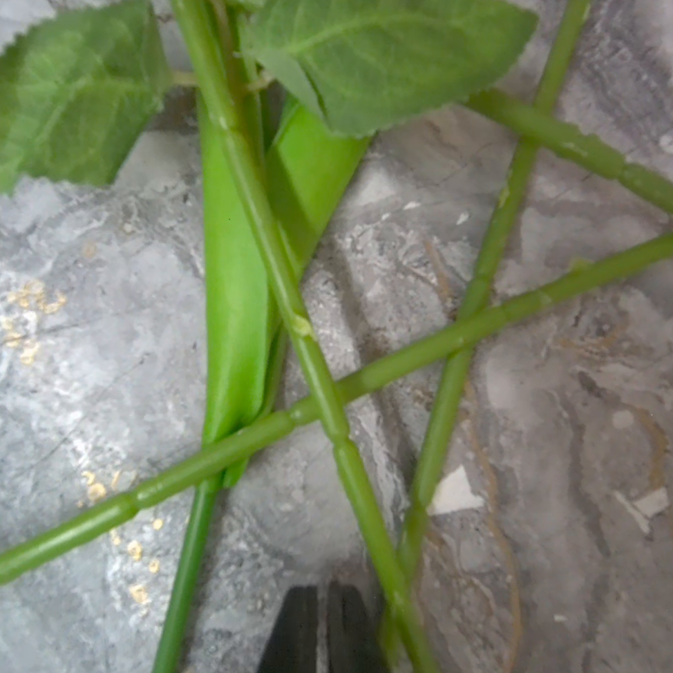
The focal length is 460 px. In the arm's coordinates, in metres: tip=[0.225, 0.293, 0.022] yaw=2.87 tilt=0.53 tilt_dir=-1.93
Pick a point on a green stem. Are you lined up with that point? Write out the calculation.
Green stem: pixel (521, 165)
Going straight down, the gripper lands at: (329, 609)
Gap right in the image: about 0.044 m
Gap up in the image: about 0.090 m
Image right, in the arm's axes = (cos(yaw), sin(yaw)) = (cos(2.87), sin(2.87)) = (-0.963, 0.268)
Image up, in the arm's axes = (-sin(yaw), cos(yaw)) = (-0.268, -0.963)
Move = gap right * image right + gap up * image up = 0.044 * (-0.963, 0.268) + 0.090 * (-0.268, -0.963) = (-0.066, -0.075) m
Goal = tip + move = (0.225, 0.293) + (-0.066, -0.075) = (0.159, 0.218) m
Length of the move = sqrt((-0.066)^2 + (-0.075)^2) = 0.100 m
Lined up (within 0.02 m)? 0.100 >= 0.02, so no
